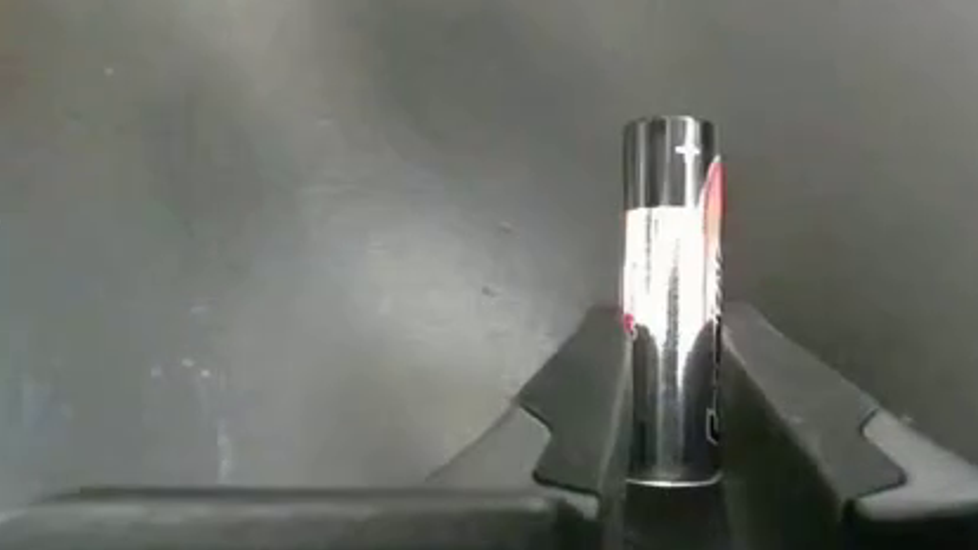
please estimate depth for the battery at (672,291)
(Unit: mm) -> about 99 mm
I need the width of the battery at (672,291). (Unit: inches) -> about 0.5 in
